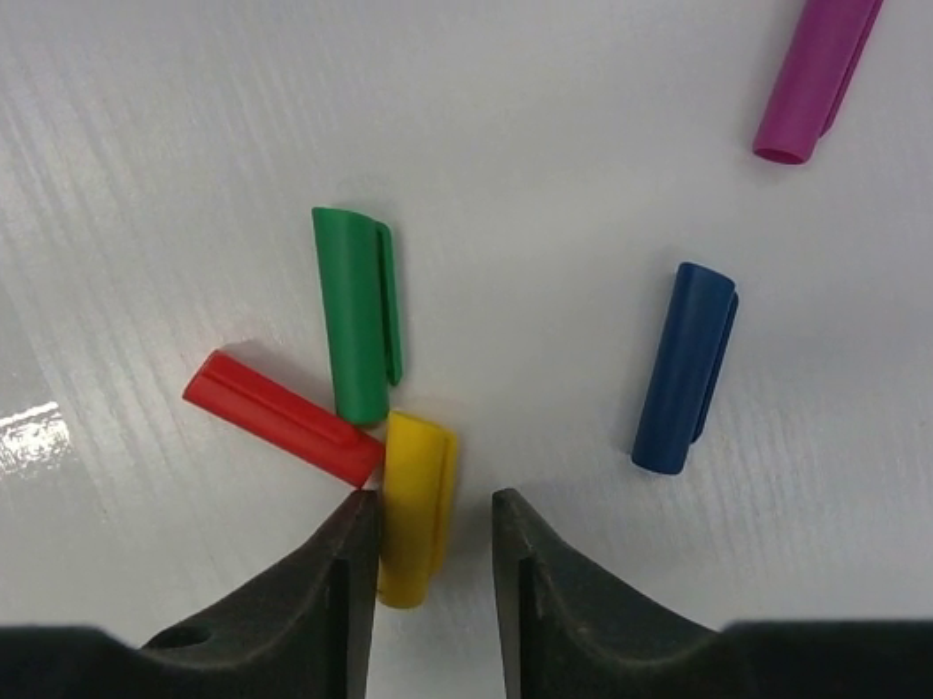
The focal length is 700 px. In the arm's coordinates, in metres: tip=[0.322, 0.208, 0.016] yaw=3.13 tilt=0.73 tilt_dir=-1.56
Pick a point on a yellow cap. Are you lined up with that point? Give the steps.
Yellow cap: at (418, 483)
Going straight down, the gripper lands at: (434, 504)
Offset right in the picture ≈ -0.003 m
Offset up in the picture ≈ 0.007 m
Picture right, in the arm's axes = (cos(yaw), sin(yaw)) = (cos(3.13), sin(3.13)) = (-1.000, 0.012)
Picture up, in the arm's axes = (-sin(yaw), cos(yaw)) = (-0.012, -1.000)
Move = offset right × picture right + offset up × picture up = -0.003 × (-1.000, 0.012) + 0.007 × (-0.012, -1.000) = (0.003, -0.007) m
Goal = tip + move = (0.322, 0.208) + (0.003, -0.007) = (0.325, 0.201) m
Length of the move = √(0.003² + (-0.007)²) = 0.008 m
Lined up (within 0.02 m)? 0.008 < 0.02, so yes
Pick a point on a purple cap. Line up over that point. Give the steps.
Purple cap: at (792, 124)
Going straight down, the gripper lands at: (434, 504)
Offset right in the picture ≈ 0.067 m
Offset up in the picture ≈ 0.075 m
Picture right, in the arm's axes = (cos(yaw), sin(yaw)) = (cos(3.13), sin(3.13)) = (-1.000, 0.012)
Picture up, in the arm's axes = (-sin(yaw), cos(yaw)) = (-0.012, -1.000)
Move = offset right × picture right + offset up × picture up = 0.067 × (-1.000, 0.012) + 0.075 × (-0.012, -1.000) = (-0.068, -0.074) m
Goal = tip + move = (0.322, 0.208) + (-0.068, -0.074) = (0.254, 0.134) m
Length of the move = √((-0.068)² + (-0.074)²) = 0.100 m
Lined up already (within 0.02 m)? 0.100 ≥ 0.02, so no
